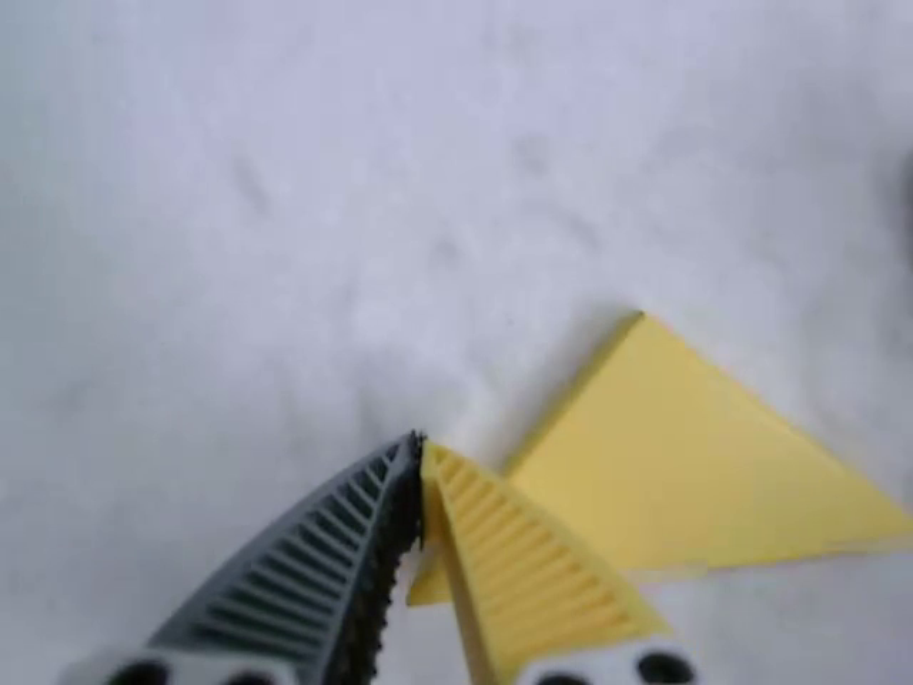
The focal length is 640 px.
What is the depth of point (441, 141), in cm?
11.6
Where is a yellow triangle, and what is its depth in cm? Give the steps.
Location: (661, 460)
Opposite edges: (658, 569), (775, 414)
Size in pixels = sqrt((775 - 658)**2 + (569 - 414)**2) = 194 px
True size ~ 3.5 cm
Depth = focal length * true size / size in pixels = 640 * 3.5 / 194 = 11.5 cm
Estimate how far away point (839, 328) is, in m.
0.120
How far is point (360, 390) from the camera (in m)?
0.123
